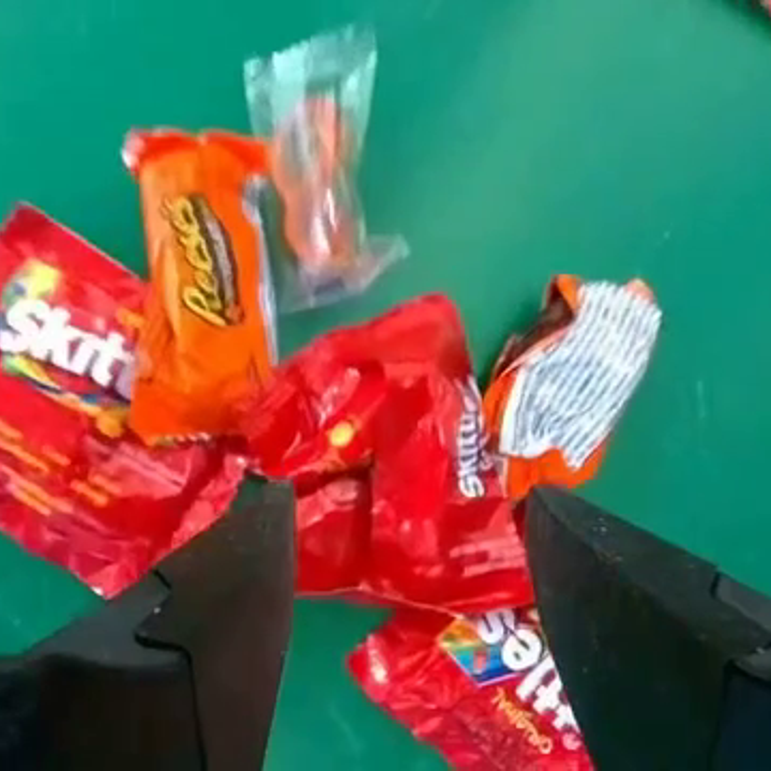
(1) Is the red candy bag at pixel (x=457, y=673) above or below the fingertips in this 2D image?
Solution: below
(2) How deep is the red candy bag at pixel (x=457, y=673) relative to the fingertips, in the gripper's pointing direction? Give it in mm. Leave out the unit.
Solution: 43
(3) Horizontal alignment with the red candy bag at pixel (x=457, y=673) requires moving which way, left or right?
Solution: right
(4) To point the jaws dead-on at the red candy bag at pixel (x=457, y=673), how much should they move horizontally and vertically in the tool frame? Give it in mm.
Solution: right 16, down 70
